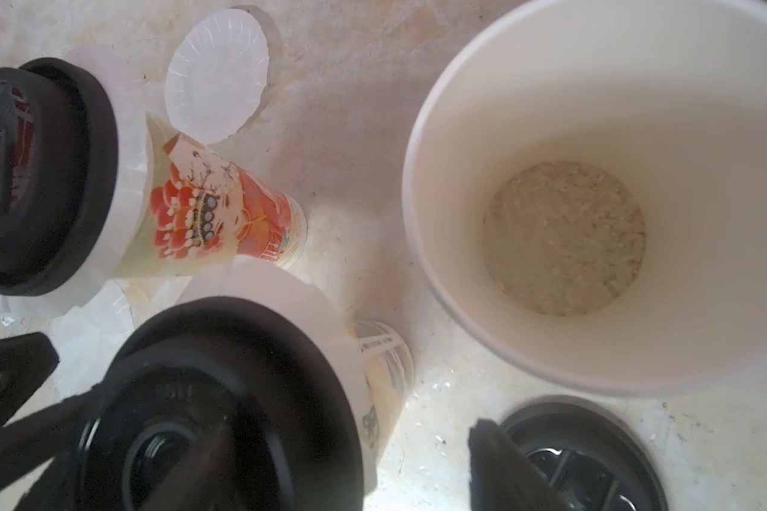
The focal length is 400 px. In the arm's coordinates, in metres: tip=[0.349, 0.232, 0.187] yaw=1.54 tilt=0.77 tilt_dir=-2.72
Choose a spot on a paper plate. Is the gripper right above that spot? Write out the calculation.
Paper plate: pixel (217, 72)
Spot straight below the gripper: (358, 451)
Error right in the image ≈ -0.200 m
Error up in the image ≈ 0.236 m
Image right, in the arm's axes = (cos(yaw), sin(yaw)) = (cos(1.54), sin(1.54)) = (0.031, 1.000)
Image up, in the arm's axes = (-sin(yaw), cos(yaw)) = (-1.000, 0.031)
Move = error right × image right + error up × image up = -0.200 × (0.031, 1.000) + 0.236 × (-1.000, 0.031) = (-0.242, -0.193) m
Target = tip + move = (0.349, 0.232) + (-0.242, -0.193) = (0.107, 0.039) m
Length of the move = √((-0.242)² + (-0.193)²) = 0.310 m
Lined up (within 0.02 m)? 0.310 ≥ 0.02, so no
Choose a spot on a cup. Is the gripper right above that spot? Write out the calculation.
Cup: pixel (668, 81)
Spot straight below the gripper: (358, 451)
Error right in the image ≈ 0.080 m
Error up in the image ≈ 0.090 m
Image right, in the arm's axes = (cos(yaw), sin(yaw)) = (cos(1.54), sin(1.54)) = (0.031, 1.000)
Image up, in the arm's axes = (-sin(yaw), cos(yaw)) = (-1.000, 0.031)
Move = error right × image right + error up × image up = 0.080 × (0.031, 1.000) + 0.090 × (-1.000, 0.031) = (-0.088, 0.083) m
Target = tip + move = (0.349, 0.232) + (-0.088, 0.083) = (0.261, 0.315) m
Length of the move = √((-0.088)² + 0.083²) = 0.121 m
Lined up (within 0.02 m)? 0.121 ≥ 0.02, so no
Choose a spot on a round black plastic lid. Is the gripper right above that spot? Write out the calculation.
Round black plastic lid: pixel (580, 448)
Spot straight below the gripper: (358, 451)
Error right in the image ≈ 0.062 m
Error up in the image ≈ -0.030 m
Image right, in the arm's axes = (cos(yaw), sin(yaw)) = (cos(1.54), sin(1.54)) = (0.031, 1.000)
Image up, in the arm's axes = (-sin(yaw), cos(yaw)) = (-1.000, 0.031)
Move = error right × image right + error up × image up = 0.062 × (0.031, 1.000) + (-0.030) × (-1.000, 0.031) = (0.032, 0.061) m
Target = tip + move = (0.349, 0.232) + (0.032, 0.061) = (0.381, 0.293) m
Length of the move = √(0.032² + 0.061²) = 0.069 m
Lined up (within 0.02 m)? 0.069 ≥ 0.02, so no
